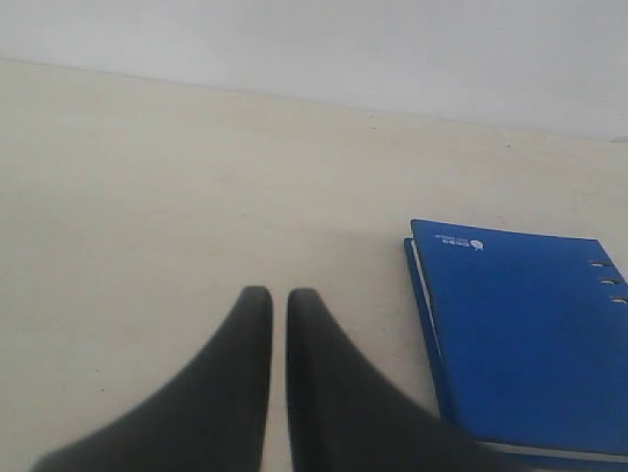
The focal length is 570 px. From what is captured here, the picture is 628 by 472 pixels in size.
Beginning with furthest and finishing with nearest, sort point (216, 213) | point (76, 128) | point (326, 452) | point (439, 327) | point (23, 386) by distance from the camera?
point (76, 128)
point (216, 213)
point (439, 327)
point (23, 386)
point (326, 452)

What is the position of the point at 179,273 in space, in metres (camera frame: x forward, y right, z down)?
(0.403, -0.095, 0.027)

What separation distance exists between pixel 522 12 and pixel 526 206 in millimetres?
214

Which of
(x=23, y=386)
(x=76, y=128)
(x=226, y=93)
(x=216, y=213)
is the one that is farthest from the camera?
(x=226, y=93)

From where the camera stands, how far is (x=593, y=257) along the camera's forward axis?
0.451 m

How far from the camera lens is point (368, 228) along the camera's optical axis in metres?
0.479

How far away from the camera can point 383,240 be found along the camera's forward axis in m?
0.469

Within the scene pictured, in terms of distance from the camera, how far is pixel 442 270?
41.2 centimetres

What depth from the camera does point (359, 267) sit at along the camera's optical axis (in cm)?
43.6

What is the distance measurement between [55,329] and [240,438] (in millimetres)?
323

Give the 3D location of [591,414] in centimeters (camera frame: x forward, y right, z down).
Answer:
(33.1, 15.1, 9.7)

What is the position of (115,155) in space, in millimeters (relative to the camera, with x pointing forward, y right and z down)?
(520, -184, -75)

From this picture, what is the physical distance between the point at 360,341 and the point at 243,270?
99mm

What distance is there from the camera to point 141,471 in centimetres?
5.3

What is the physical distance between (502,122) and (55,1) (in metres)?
0.529

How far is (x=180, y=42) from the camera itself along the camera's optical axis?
2.083ft

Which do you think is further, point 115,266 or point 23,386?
point 115,266

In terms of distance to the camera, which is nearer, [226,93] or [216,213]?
[216,213]

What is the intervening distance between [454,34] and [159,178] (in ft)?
1.162

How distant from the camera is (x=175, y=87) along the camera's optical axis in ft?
2.164

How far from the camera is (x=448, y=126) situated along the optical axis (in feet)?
2.203

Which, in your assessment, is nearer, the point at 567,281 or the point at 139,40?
the point at 567,281

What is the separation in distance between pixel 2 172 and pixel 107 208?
103mm
